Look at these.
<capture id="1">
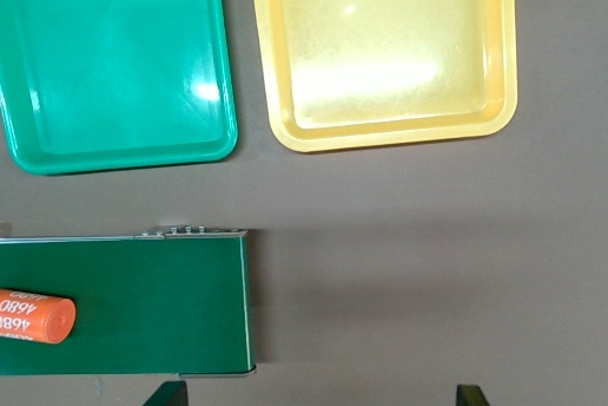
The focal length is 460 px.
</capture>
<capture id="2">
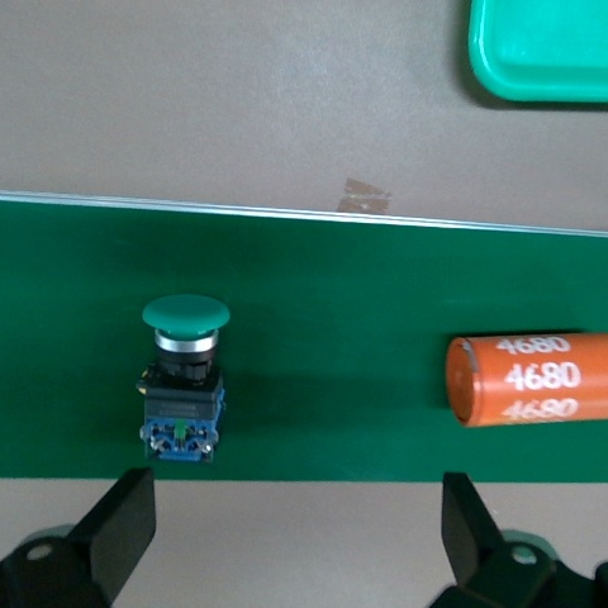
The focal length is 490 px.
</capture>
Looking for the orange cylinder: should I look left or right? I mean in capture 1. Left
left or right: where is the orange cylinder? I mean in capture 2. Right
